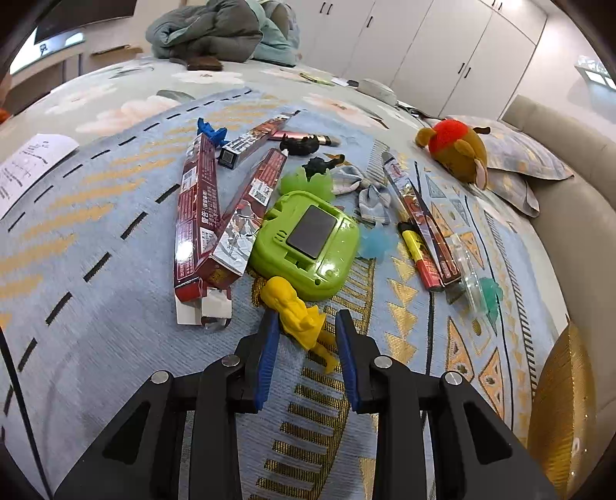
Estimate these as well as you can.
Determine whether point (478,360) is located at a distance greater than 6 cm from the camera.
yes
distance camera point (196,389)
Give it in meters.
approximately 0.066 m
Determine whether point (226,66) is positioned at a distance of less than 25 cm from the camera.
no
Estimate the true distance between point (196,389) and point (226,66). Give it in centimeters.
approximately 84.0 cm
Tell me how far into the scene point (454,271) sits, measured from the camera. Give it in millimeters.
approximately 179 mm
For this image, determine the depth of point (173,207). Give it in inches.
approximately 6.0 in
